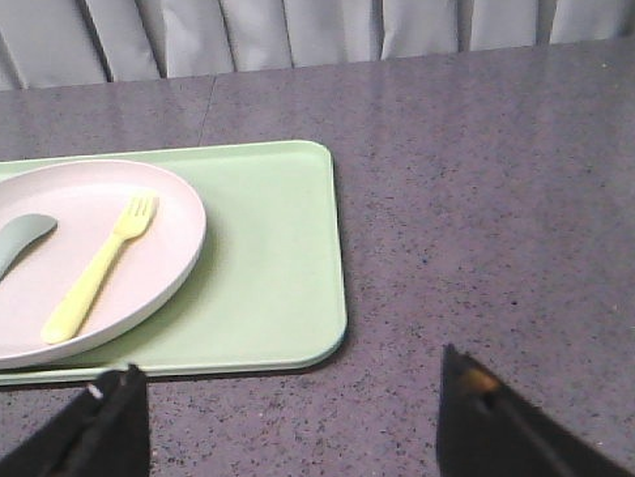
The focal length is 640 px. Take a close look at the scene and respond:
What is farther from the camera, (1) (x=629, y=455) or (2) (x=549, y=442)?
(1) (x=629, y=455)

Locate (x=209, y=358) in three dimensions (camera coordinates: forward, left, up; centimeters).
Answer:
(39.3, 6.6, -7.4)

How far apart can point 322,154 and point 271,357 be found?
9.17 inches

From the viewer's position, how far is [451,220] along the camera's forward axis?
0.496 meters

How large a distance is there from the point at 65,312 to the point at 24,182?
0.158 m

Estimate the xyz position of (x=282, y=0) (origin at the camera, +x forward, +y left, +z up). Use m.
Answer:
(0.714, 0.039, 0.264)

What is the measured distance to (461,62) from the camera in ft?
2.377

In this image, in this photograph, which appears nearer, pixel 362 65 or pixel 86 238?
pixel 86 238

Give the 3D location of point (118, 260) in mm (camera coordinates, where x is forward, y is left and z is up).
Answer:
(476, 150, -17)

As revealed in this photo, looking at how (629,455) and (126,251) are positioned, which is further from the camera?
(126,251)

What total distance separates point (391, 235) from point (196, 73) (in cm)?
38.6

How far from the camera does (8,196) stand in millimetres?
519

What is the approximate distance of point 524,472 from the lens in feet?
0.268

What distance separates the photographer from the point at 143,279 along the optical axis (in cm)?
45.7

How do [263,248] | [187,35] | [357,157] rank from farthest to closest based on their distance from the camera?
1. [187,35]
2. [357,157]
3. [263,248]

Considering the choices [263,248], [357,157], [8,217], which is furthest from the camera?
[357,157]

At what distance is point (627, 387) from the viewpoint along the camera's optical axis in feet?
1.202

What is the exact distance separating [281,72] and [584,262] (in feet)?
1.383

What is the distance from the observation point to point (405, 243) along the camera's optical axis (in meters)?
0.477

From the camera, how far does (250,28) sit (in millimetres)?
727

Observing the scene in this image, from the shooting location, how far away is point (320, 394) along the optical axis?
1.224 ft

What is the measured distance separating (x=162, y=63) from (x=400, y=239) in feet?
1.409

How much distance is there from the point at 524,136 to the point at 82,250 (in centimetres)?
39.1
